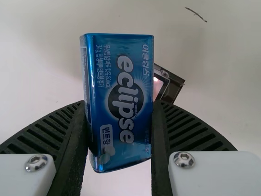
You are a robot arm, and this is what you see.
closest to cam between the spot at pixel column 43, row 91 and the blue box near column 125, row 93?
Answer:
the blue box near column 125, row 93
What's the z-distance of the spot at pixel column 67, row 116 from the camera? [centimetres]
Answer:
about 9.9 centimetres
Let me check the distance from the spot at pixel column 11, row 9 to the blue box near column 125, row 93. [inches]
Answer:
about 6.5 inches
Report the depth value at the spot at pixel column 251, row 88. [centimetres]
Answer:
about 16.4 centimetres
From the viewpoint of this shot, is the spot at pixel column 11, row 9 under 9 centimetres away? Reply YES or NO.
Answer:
NO
